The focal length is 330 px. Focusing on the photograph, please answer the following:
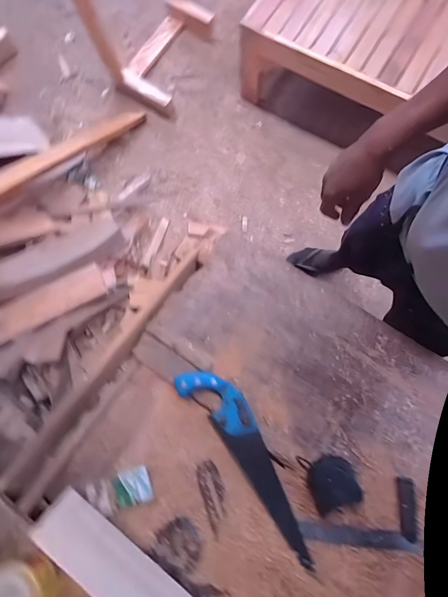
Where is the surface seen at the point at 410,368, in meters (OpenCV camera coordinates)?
(0.381, 0.144, 0.666)

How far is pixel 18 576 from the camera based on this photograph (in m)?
0.474

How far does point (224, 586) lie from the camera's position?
0.571 metres

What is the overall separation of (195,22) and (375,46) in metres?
1.022

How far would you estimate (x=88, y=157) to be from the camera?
1592 millimetres

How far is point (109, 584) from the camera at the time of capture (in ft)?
1.394

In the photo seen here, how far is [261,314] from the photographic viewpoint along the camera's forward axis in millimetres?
705

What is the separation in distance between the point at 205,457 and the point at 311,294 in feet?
1.318

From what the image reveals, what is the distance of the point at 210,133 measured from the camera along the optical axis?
5.464 ft

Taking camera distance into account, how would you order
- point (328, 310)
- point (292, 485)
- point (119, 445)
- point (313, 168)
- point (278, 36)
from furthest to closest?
point (313, 168)
point (278, 36)
point (119, 445)
point (328, 310)
point (292, 485)

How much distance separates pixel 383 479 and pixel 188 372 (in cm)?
41.3

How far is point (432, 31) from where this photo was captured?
1.353 metres

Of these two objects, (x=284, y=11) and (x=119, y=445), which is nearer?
(x=119, y=445)

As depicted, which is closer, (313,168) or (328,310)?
(328,310)

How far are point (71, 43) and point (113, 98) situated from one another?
1.600 feet

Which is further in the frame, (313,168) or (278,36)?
(313,168)

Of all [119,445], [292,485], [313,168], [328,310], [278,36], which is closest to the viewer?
[292,485]

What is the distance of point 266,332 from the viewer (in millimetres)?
692

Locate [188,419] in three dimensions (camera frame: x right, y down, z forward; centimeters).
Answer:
(-7.2, 24.6, 66.1)

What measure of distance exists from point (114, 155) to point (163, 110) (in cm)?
38.1

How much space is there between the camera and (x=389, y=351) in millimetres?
679

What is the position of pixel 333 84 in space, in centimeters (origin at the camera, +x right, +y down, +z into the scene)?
(46.1, -90.5, 137.7)

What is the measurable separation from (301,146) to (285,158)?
0.150 metres
